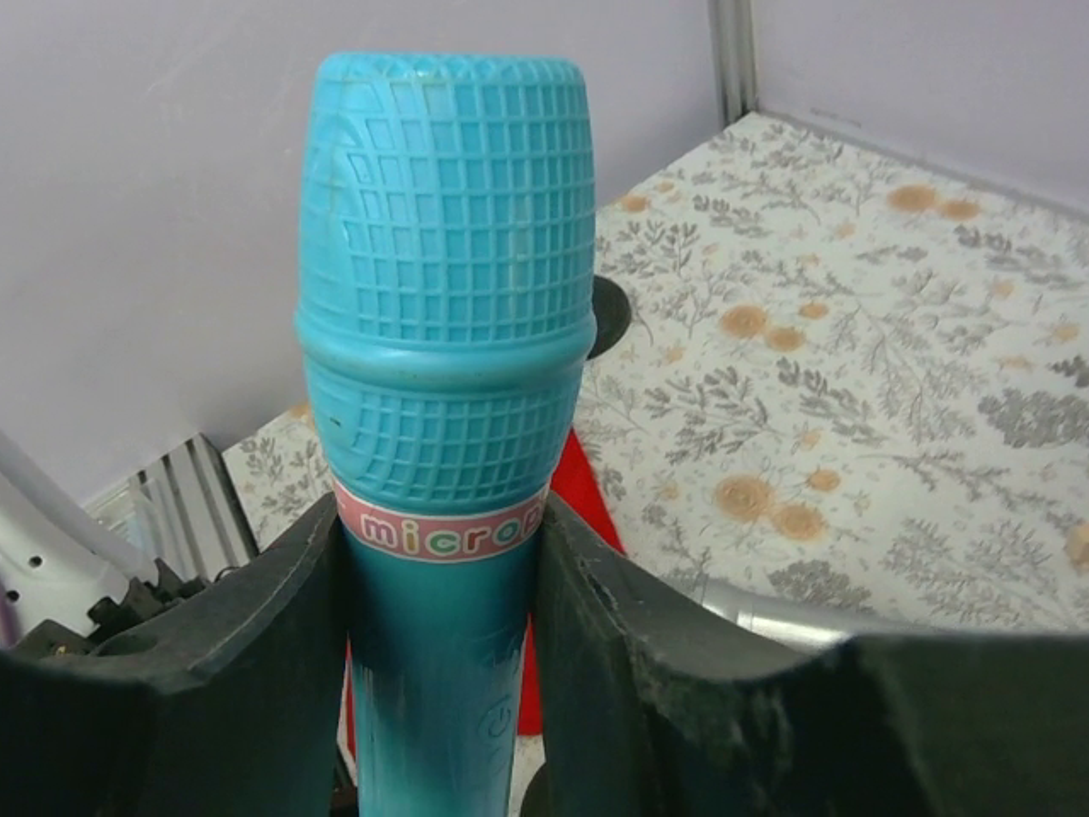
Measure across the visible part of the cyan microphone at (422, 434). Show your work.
Real size ≈ 3.7 cm
Endpoints: (319, 434), (569, 434)
Apparent size = 569 - 319 = 250 px
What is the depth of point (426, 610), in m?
0.12
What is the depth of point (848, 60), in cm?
70.5
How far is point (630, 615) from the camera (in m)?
0.08
